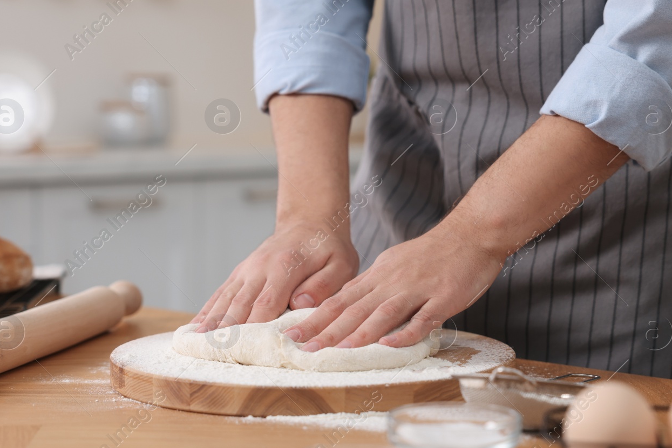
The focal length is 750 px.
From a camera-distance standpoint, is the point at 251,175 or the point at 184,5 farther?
the point at 184,5

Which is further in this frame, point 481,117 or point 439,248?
point 481,117

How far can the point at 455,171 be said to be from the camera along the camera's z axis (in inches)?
41.2

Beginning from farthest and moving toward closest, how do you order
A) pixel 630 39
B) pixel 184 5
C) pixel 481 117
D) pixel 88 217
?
1. pixel 184 5
2. pixel 88 217
3. pixel 481 117
4. pixel 630 39

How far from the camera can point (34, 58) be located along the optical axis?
2692mm

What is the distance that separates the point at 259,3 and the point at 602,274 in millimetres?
631

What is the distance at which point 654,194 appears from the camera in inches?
37.0

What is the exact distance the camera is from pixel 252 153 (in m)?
2.47

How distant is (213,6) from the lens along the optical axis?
301 centimetres

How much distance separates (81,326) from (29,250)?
1.40 meters

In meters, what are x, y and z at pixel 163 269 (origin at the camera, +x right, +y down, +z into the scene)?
(-0.55, 0.14, 2.38)

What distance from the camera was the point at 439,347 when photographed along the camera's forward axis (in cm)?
81

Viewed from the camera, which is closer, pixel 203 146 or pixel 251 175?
pixel 251 175

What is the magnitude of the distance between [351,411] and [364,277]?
7.5 inches

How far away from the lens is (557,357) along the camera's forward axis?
99 centimetres

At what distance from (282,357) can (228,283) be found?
0.64ft

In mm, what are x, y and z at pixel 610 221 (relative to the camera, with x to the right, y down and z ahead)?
(345, -3, 950)

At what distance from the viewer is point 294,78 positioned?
1.05 metres

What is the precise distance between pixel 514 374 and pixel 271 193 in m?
2.01

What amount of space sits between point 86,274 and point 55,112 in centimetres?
81

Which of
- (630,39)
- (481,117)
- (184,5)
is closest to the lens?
(630,39)

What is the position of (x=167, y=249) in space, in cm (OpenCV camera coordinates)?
(-54, 8, 238)

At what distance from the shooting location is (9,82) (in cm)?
258
